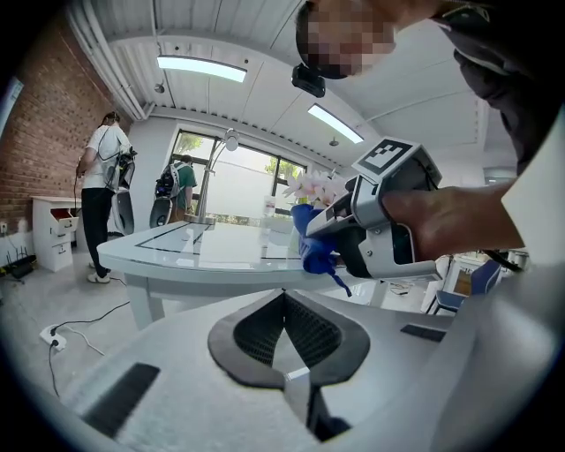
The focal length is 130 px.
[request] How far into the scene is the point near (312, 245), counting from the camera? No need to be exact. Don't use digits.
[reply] nineteen centimetres
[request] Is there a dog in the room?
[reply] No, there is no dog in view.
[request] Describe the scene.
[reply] A person leans over a white table, holding a handheld gripper device next to something blue, with pale pink flowers behind it. Other people stand in the background of a bright room with a brick wall, large windows and ceiling lights. The dark jaws of another gripper are in the foreground.
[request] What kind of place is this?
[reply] A bright indoor workspace
